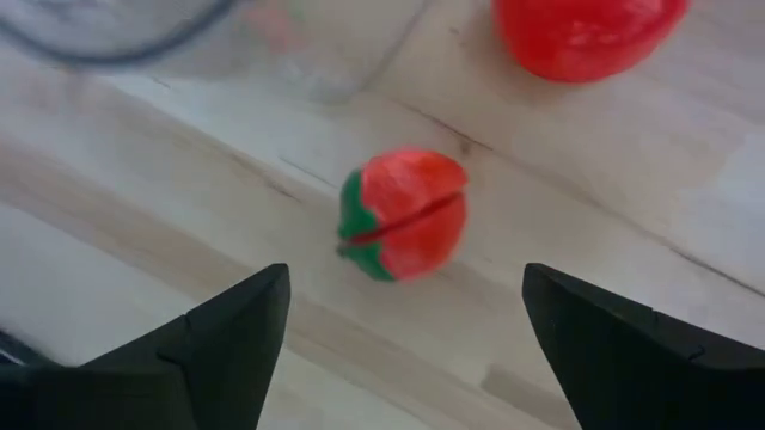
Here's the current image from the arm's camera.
Looking through the camera, the red-and-green fruit near 401,214 is about 11.6 centimeters away.
The sideways correction needed to align the end effector with the red-and-green fruit near 401,214 is 0.4 centimeters to the left.
In the camera picture, the jaws need to travel toward the red-and-green fruit near 401,214 by going up.
